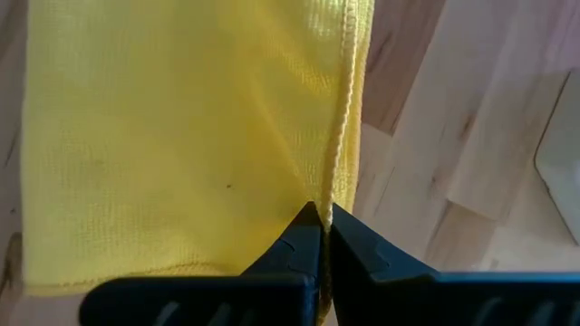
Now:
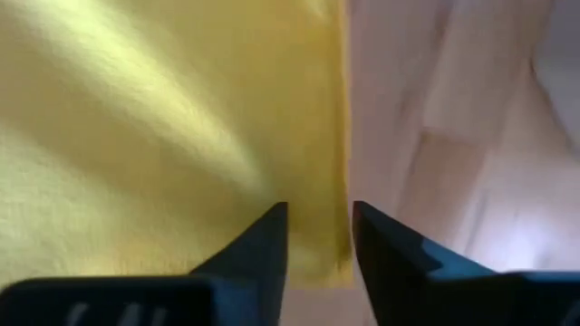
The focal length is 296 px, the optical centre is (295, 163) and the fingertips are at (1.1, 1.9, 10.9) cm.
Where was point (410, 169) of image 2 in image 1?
[435, 230]
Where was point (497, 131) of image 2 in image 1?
[505, 208]
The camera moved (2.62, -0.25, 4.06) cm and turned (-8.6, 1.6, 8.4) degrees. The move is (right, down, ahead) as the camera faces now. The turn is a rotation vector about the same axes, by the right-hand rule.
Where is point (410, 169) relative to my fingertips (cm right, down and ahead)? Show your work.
In image 1: (435, 230)
Lens distortion: small, but the shift is too small to rely on once the turn is undone
Estimated depth ≈ 12.9 cm
Right of the camera = (x − centre x) × depth / focal length = (410 − 295) × 12.9 / 296 = 5.0 cm
Down from the camera = (y − centre y) × depth / focal length = (169 − 163) × 12.9 / 296 = 0.3 cm
Offset = (right, down, depth) − fingertips = (5.0, 0.3, 12.9) − (1.1, 1.9, 10.9) = (3.9, -1.6, 2.0) cm
Between the fingers? no
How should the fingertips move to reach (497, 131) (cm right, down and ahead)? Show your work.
In image 1: (505, 208)
Lens distortion: small
Corrected for the turn = (505, 208) rotated by (8.6, -1.6, -8.4) degrees = (493, 133)
Shift in x = 493 − 497 = -4 px, too small to triangulate
Estimated depth ≈ 13.8 cm
Right of the camera ≈ 9.6 cm
Down from the camera ≈ -1.5 cm
Offset = (right, down, depth) − fingertips = (9.6, -1.5, 13.8) − (1.1, 1.9, 10.9) = (8.5, -3.4, 2.9) cm
Between the fingers? no
